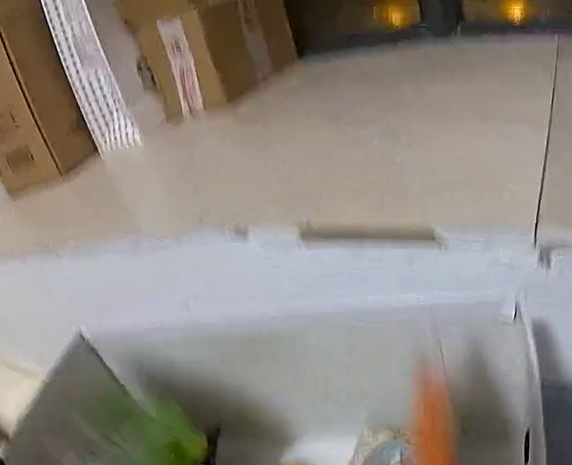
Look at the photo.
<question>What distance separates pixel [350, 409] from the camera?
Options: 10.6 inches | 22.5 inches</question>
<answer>10.6 inches</answer>
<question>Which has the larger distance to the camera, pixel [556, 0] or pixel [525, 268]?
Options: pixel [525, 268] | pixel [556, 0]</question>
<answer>pixel [556, 0]</answer>
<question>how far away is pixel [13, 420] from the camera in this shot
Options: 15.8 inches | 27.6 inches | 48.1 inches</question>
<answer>27.6 inches</answer>
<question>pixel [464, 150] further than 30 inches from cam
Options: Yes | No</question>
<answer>No</answer>
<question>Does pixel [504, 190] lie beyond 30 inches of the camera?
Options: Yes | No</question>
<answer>No</answer>
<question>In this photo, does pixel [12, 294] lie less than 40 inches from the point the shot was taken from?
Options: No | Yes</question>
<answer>Yes</answer>
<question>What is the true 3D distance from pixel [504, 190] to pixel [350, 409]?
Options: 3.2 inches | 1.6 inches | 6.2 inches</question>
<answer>6.2 inches</answer>
